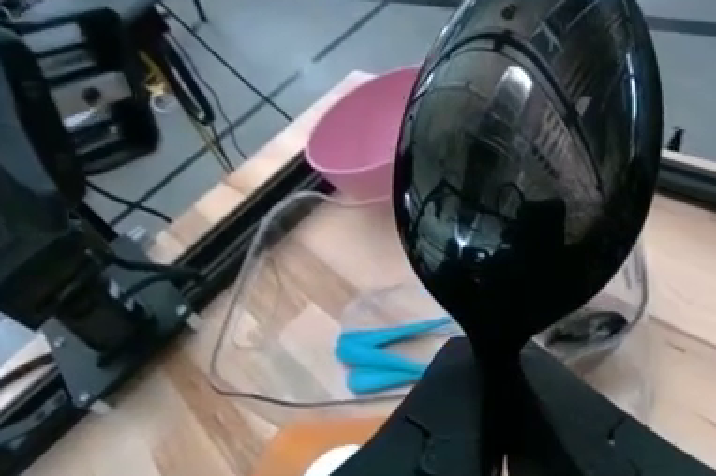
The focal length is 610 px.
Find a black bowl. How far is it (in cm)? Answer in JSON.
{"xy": [529, 163], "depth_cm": 8.6}
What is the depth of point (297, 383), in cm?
47.5
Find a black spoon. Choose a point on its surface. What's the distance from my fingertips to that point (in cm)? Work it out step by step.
Where the fingertips would meet: pixel (494, 362), depth ≈ 10.9 cm
Black spoon: pixel (529, 126), depth ≈ 8.6 cm
Forward = object depth − fingertip depth = 8.6 − 10.9 = -2.3 cm
Right of the fingertips ≈ 0.3 cm
Down from the fingertips ≈ -3.7 cm
Total distance = √(forward² + right² + down²) = √((-2.3)² + 0.3² + (-3.7)²) = 4.4 cm
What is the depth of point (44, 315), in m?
0.496
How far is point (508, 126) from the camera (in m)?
0.087
